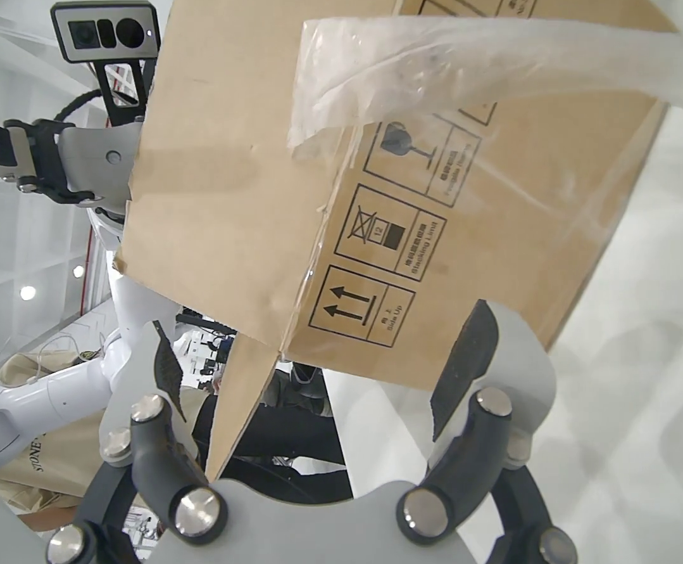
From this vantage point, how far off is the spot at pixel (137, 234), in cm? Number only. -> 18.7
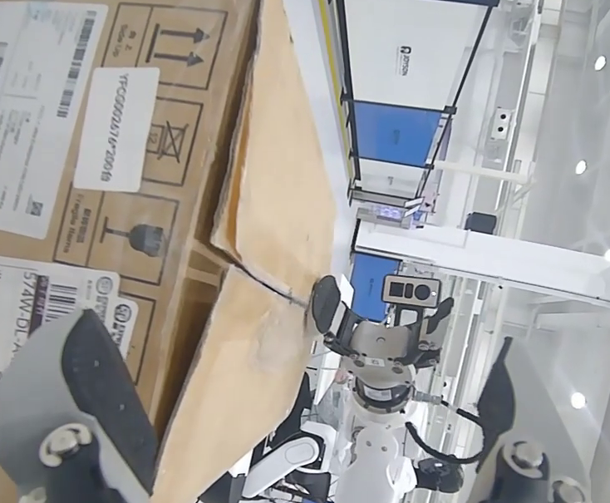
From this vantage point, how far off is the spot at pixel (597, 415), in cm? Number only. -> 477.6
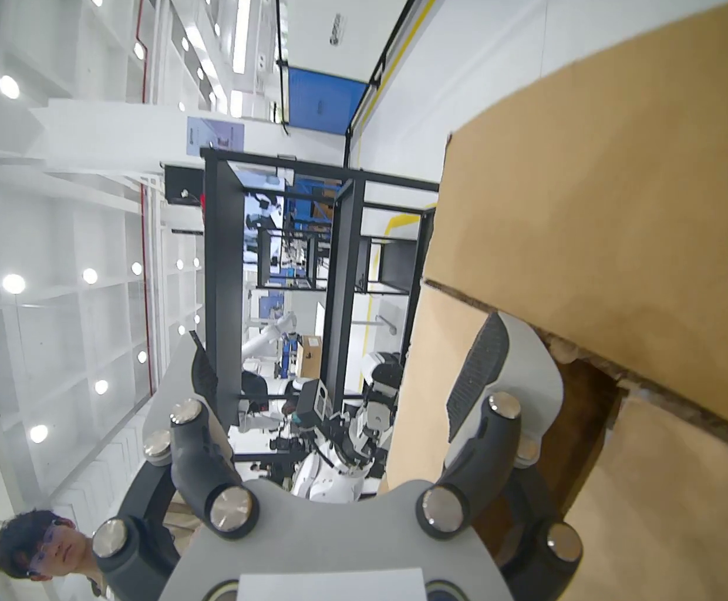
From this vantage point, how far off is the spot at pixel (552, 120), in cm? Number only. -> 12.2
